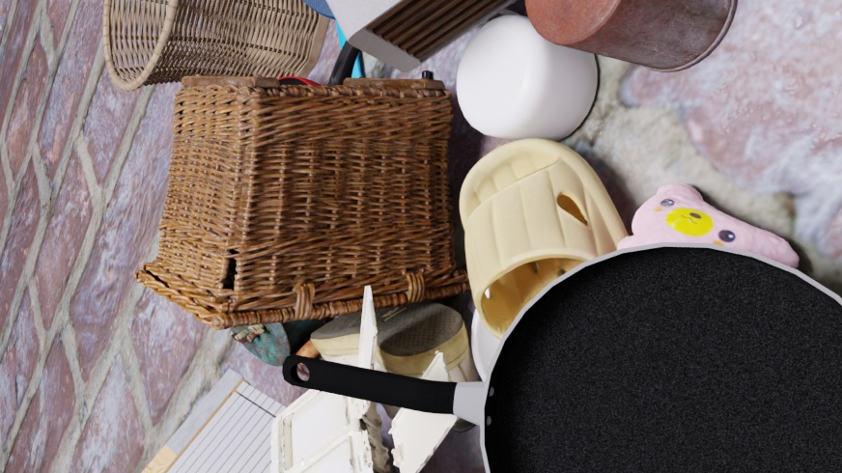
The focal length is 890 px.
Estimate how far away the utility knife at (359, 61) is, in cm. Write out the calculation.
Edge pixels: (337, 20), (357, 78)
Physical size across the view: about 6.6 cm
Apparent size = sqrt((357 - 337)^2 + (78 - 20)^2) = 61 px
Distance = focal length * physical size / apparent size = 890 * 6.6 / 61 = 96.3 cm
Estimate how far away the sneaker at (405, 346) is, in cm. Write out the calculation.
Edge pixels: (310, 334), (471, 354)
Physical size across the view: about 14.2 cm
Apparent size = sqrt((471 - 310)^2 + (354 - 334)^2) = 162 px
Distance = focal length * physical size / apparent size = 890 * 14.2 / 162 = 78.0 cm
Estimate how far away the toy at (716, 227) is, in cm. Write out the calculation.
Edge pixels: (616, 245), (799, 263)
Physical size across the view: about 11.3 cm
Apparent size = sqrt((799 - 616)^2 + (263 - 245)^2) = 184 px
Distance = focal length * physical size / apparent size = 890 * 11.3 / 184 = 54.7 cm
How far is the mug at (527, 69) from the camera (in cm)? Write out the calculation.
Edge pixels: (456, 77), (599, 77)
Physical size across the view: about 11.1 cm
Apparent size = 599 - 456 = 143 px
Distance = focal length * physical size / apparent size = 890 * 11.1 / 143 = 69.1 cm
